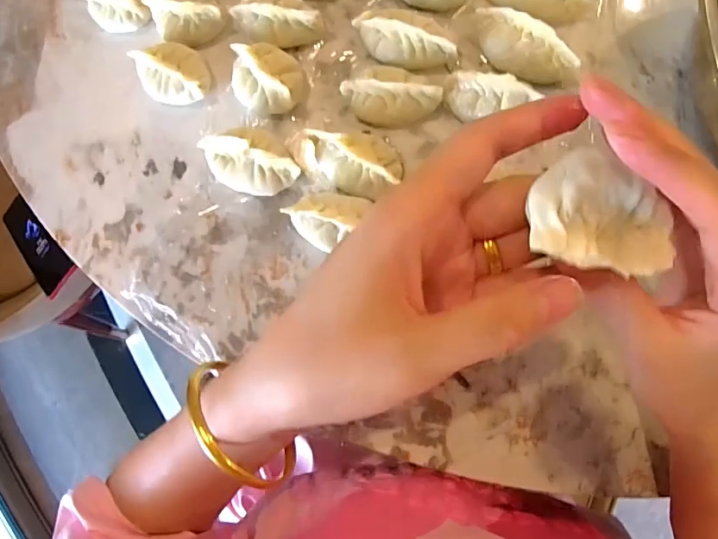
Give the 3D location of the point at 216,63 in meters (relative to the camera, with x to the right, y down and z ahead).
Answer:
(-0.095, -0.132, 0.317)

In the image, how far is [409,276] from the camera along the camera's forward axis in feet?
0.546

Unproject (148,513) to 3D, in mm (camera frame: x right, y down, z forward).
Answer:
(-121, 131, 256)

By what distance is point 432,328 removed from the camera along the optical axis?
155mm

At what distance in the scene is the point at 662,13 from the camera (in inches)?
11.03

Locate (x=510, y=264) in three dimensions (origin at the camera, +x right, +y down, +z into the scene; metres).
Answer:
(0.056, -0.002, 0.193)

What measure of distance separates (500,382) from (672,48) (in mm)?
243

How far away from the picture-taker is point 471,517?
0.857 ft

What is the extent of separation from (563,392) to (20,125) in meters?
0.425

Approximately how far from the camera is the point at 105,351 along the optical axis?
1.055 meters

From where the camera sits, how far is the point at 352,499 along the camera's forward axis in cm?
26.9

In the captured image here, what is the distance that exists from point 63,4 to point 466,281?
37.4 cm

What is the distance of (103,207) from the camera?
12.79 inches

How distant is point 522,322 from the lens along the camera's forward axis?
151 millimetres

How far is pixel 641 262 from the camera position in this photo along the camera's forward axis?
0.154m
